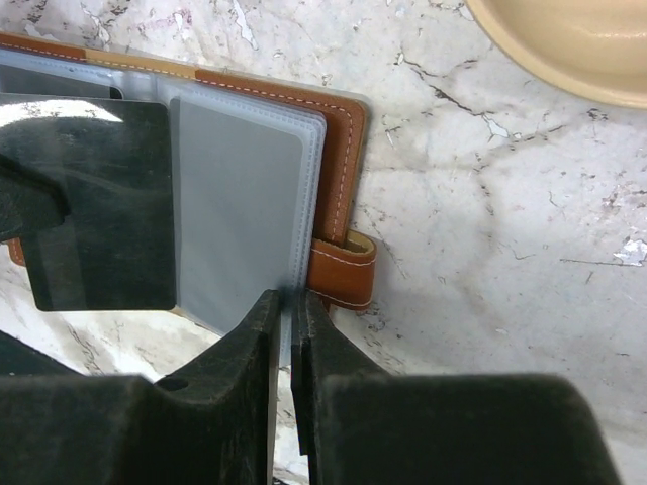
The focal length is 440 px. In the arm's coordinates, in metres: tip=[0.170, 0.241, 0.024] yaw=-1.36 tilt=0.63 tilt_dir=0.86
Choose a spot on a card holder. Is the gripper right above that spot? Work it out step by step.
Card holder: pixel (340, 278)
Where the gripper would land: (305, 282)
Offset right in the image ≈ 0.016 m
Offset up in the image ≈ 0.010 m
Image right, in the arm's axes = (cos(yaw), sin(yaw)) = (cos(-1.36), sin(-1.36)) = (0.209, -0.978)
Image up, in the arm's axes = (-sin(yaw), cos(yaw)) = (0.978, 0.209)
Move = offset right · image right + offset up · image up = 0.016 · (0.209, -0.978) + 0.010 · (0.978, 0.209) = (0.013, -0.014) m
New position = tip + move = (0.170, 0.241) + (0.013, -0.014) = (0.183, 0.227) m
Length of the move = √(0.013² + (-0.014)²) = 0.019 m
Lined up (within 0.02 m)? 0.019 < 0.02, so yes
